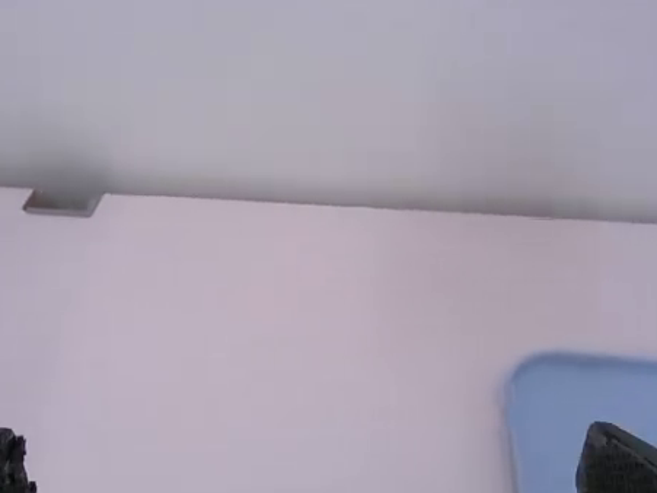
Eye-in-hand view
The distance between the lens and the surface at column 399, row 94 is 16.9 in.
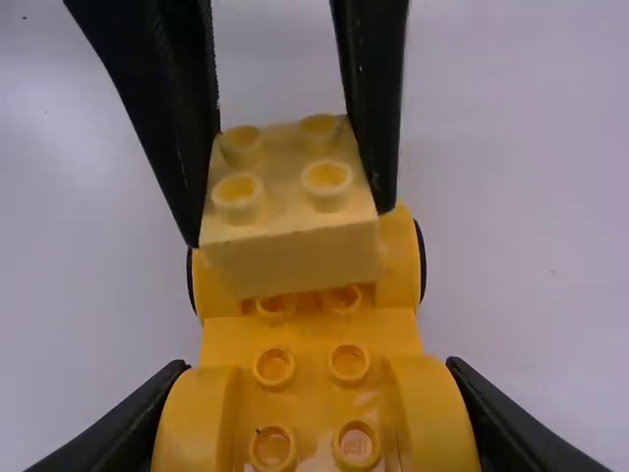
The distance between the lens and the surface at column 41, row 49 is 9.1 in.
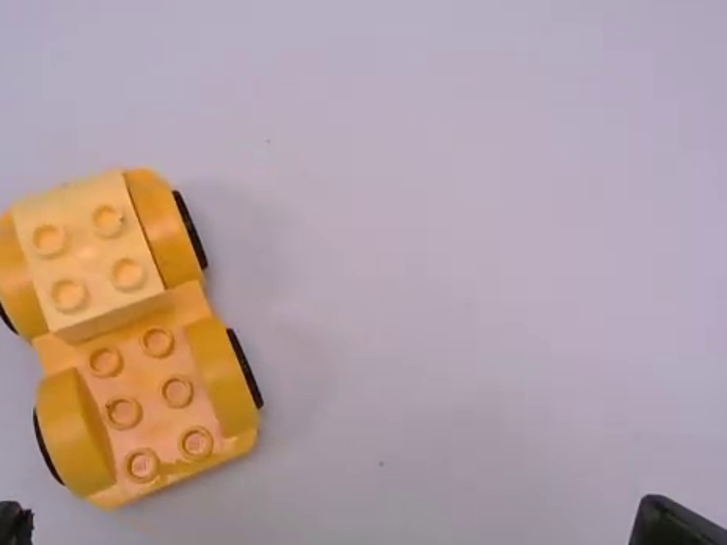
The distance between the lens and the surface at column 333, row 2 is 9.7 in.
